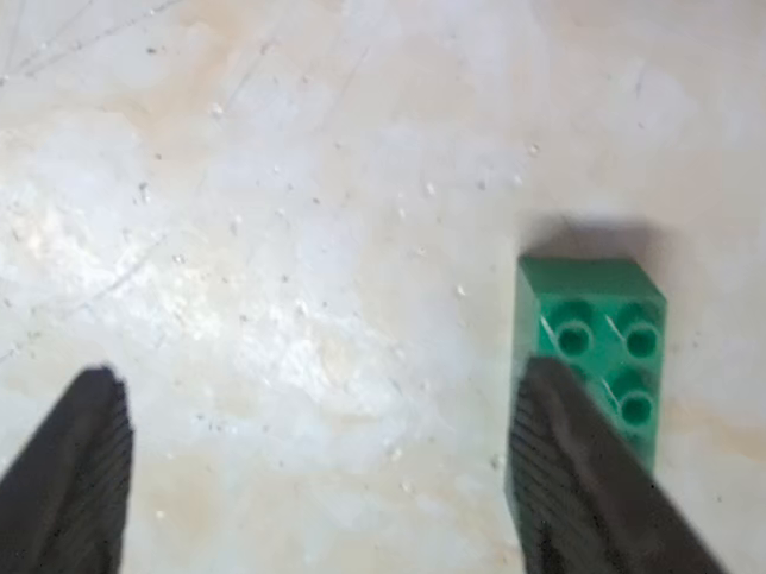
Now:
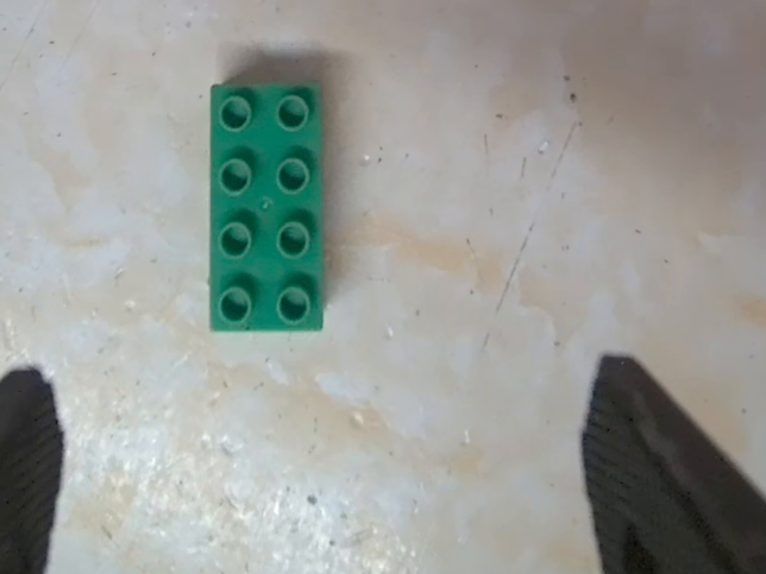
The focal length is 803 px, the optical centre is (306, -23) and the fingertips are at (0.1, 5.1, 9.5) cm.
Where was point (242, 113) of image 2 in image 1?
[581, 330]
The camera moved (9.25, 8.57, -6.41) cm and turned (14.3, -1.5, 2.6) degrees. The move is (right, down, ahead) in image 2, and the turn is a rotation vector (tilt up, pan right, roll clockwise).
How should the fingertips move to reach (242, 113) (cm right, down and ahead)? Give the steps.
Same point in image 1: (581, 330)
Lens distortion: small
With the camera's turn undone = (581, 330) rotated by (-14.3, 1.5, -2.6) degrees = (675, 594)
Parallax in y = 594 − 113 = 481 px
Pixels from centre = 594 − (-23) = 617 px
Depth = (focal length × move down − pixels from centre × move ahead) / parallax = (803 × 8.57 − 617 × (-6.41)) / 481 = (6881.71 − (-3954.97)) / 481 = 10836.68 / 481 = 22.5 cm
Right of the camera ≈ -1.8 cm
Down from the camera ≈ 3.6 cm
From the fingertips = (right, down, depth) − fingertips = (-1.8, 3.6, 22.5) − (0.1, 5.1, 9.5) = (-1.9, -1.5, 13.0) cm
Between the fingers? no
